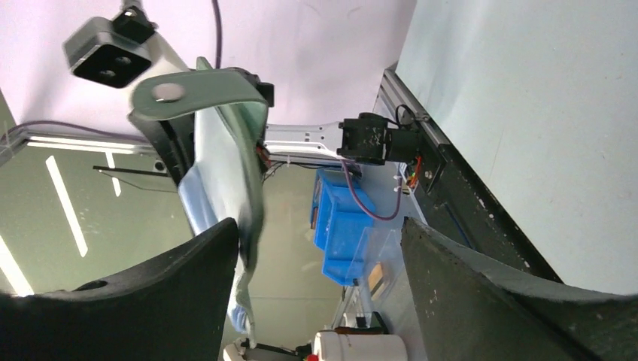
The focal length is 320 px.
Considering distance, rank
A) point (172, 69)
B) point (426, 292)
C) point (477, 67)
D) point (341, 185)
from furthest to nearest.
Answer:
point (341, 185)
point (477, 67)
point (172, 69)
point (426, 292)

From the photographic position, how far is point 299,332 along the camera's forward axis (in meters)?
1.961

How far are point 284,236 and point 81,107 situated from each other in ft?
2.964

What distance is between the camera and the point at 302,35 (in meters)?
0.762

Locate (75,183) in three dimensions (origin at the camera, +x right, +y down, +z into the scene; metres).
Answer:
(-0.929, 0.007, 1.210)

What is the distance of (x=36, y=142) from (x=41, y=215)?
643mm

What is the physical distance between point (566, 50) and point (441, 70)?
251 mm

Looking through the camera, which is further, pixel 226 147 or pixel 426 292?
pixel 226 147

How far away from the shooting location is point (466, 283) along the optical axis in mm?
81

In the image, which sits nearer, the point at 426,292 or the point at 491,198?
the point at 426,292

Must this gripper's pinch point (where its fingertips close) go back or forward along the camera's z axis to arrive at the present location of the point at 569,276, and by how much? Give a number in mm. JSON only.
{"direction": "forward", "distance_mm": 152}

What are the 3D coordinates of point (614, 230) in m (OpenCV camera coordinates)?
(0.243, 0.040, 0.266)

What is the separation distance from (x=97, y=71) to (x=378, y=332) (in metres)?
0.645

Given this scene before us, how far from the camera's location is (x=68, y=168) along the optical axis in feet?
3.836

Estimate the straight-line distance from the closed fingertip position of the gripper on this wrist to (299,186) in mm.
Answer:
1154

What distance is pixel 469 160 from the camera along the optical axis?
0.467 metres

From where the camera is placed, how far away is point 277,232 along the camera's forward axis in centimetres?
145.0

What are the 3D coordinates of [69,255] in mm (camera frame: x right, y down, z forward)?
(-1118, 326, 1420)

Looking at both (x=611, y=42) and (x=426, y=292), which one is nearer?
(x=426, y=292)

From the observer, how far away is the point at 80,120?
85.0cm

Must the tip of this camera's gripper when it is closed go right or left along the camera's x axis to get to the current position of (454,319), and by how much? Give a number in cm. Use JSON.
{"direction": "right", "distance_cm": 3.7}

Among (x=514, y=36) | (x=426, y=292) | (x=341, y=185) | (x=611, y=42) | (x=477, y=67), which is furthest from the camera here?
(x=341, y=185)

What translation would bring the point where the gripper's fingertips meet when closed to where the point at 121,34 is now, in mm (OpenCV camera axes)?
(-137, -118, 70)

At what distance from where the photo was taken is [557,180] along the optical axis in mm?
321

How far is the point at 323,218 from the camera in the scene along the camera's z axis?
3.081ft

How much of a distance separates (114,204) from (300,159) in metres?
0.844

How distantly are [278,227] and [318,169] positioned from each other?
52.8cm
